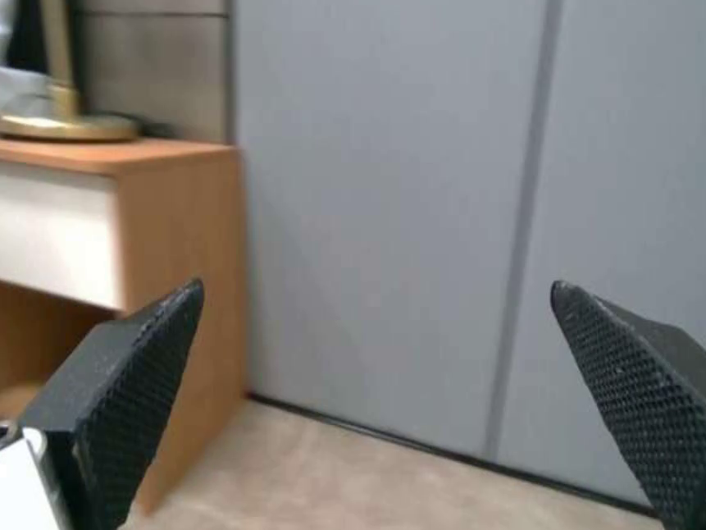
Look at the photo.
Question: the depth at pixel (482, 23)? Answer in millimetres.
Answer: Approximately 641 mm.

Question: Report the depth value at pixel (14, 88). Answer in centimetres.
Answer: Approximately 49.4 cm.

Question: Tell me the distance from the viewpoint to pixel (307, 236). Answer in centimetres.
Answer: Approximately 76.3 cm.

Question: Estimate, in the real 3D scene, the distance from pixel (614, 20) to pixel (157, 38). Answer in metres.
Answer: Approximately 0.790 m.

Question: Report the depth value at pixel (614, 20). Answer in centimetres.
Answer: Approximately 60.6 cm.

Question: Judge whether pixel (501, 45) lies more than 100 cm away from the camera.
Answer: No.

